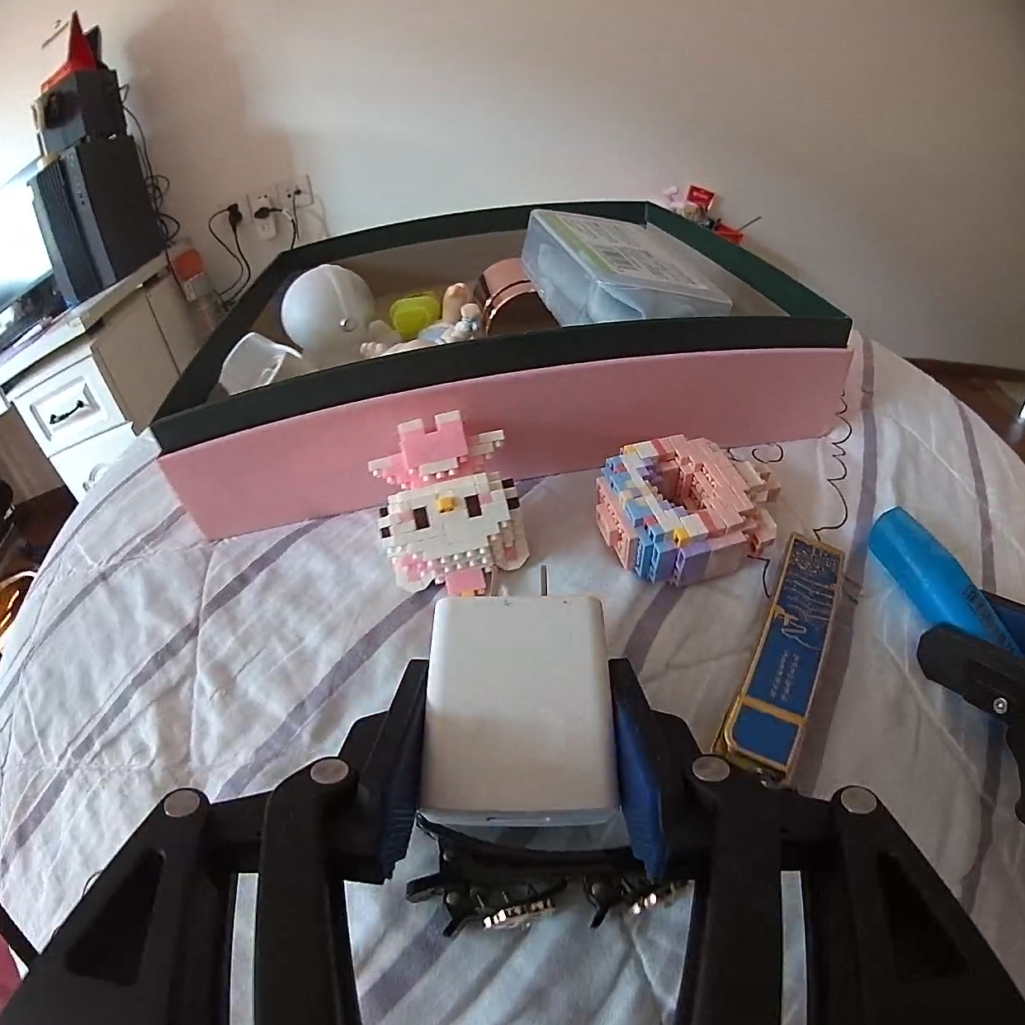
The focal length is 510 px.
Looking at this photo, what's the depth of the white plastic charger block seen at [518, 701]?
~9.9 centimetres
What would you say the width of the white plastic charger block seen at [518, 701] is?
~3.8 centimetres
